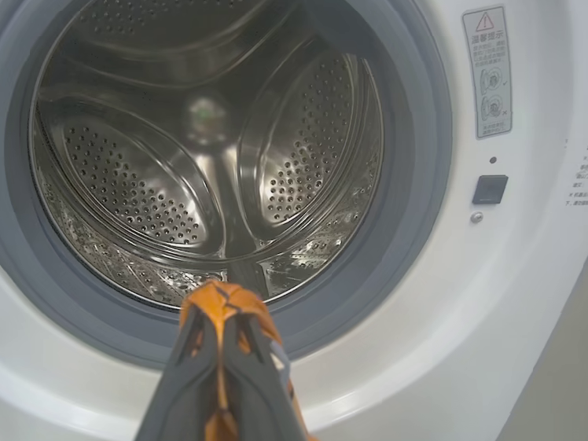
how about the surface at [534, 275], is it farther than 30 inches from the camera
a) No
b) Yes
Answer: a
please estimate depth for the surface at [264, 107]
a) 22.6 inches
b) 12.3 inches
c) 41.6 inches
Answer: a
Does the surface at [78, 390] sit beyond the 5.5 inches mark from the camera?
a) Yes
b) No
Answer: a
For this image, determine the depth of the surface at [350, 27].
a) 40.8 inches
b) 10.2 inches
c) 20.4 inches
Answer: b
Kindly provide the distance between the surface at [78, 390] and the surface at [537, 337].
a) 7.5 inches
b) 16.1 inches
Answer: b
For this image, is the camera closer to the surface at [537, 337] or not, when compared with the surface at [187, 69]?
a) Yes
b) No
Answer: a
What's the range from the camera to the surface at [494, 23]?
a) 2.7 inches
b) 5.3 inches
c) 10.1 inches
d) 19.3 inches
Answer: c
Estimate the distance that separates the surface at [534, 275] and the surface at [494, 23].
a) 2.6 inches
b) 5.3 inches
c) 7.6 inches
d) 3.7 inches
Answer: c
